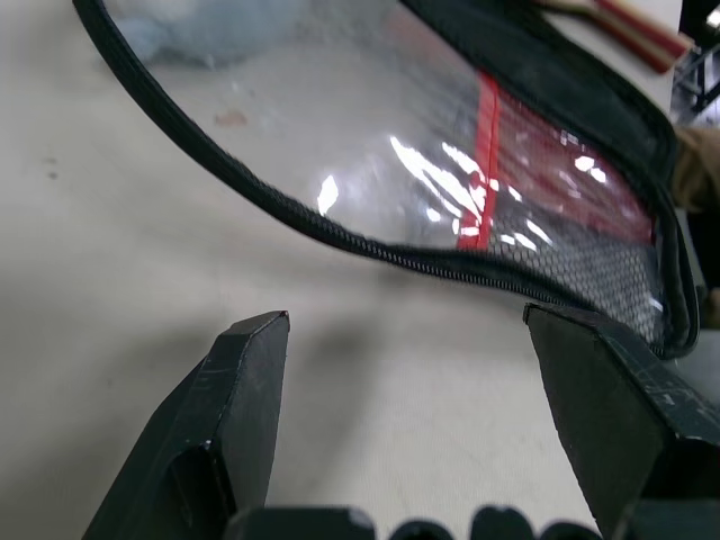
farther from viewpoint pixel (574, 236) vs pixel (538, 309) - pixel (574, 236)
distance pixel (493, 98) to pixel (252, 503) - 0.22 m
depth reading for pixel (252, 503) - 0.07 m
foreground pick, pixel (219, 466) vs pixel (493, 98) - pixel (219, 466)
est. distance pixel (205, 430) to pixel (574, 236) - 0.18 m
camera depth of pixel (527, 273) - 0.16 m
